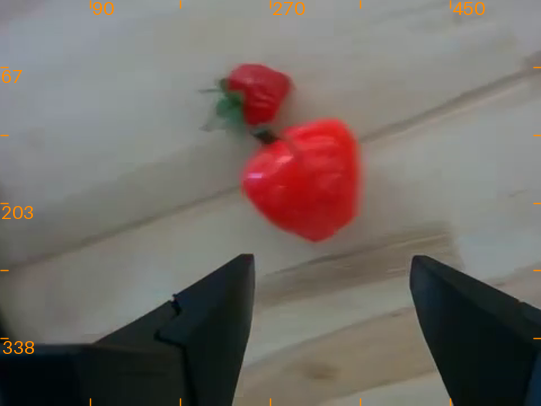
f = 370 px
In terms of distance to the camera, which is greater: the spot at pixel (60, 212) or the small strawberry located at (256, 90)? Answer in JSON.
{"result": "spot at pixel (60, 212)"}
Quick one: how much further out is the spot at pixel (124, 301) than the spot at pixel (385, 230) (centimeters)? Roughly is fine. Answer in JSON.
{"result_cm": 3}
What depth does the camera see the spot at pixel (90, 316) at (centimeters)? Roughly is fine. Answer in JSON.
{"result_cm": 24}
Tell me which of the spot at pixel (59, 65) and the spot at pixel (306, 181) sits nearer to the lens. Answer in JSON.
{"result": "spot at pixel (306, 181)"}
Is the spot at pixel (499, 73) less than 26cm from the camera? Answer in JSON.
{"result": true}
